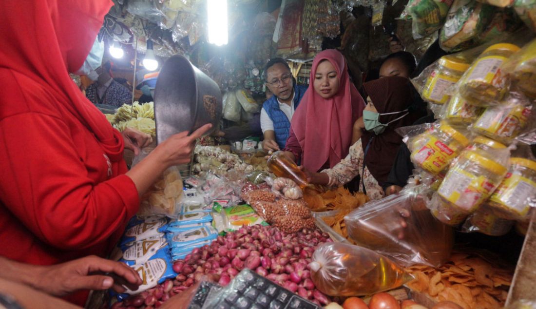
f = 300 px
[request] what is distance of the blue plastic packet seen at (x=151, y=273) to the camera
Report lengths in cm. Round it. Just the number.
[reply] 71
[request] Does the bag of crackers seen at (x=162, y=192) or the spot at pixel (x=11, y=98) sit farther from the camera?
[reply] bag of crackers seen at (x=162, y=192)
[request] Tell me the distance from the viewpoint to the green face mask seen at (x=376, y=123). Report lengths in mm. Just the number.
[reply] 1176
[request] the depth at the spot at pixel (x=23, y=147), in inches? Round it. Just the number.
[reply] 21
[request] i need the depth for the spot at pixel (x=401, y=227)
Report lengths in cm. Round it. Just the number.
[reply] 75
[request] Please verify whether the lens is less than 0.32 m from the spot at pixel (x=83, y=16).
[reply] No
